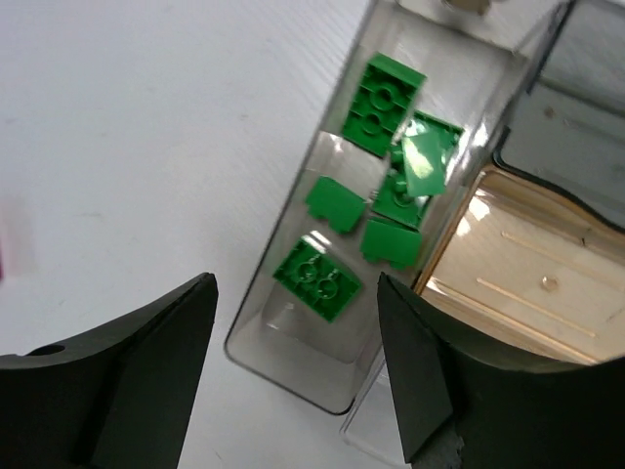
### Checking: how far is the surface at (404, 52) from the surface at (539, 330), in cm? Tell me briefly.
Just about 19.1 cm.

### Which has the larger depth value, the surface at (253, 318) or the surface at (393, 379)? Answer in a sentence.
The surface at (253, 318) is the more distant one.

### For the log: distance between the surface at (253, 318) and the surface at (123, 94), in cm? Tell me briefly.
Roughly 18.4 cm.

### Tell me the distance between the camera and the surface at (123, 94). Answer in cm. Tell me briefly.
About 26.9 cm.

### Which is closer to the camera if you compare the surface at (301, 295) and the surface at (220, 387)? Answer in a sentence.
Pretty sure it's the surface at (301, 295).

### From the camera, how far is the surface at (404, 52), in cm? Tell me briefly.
Roughly 23.2 cm from the viewpoint.

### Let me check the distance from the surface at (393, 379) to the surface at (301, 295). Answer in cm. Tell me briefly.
approx 12.1 cm

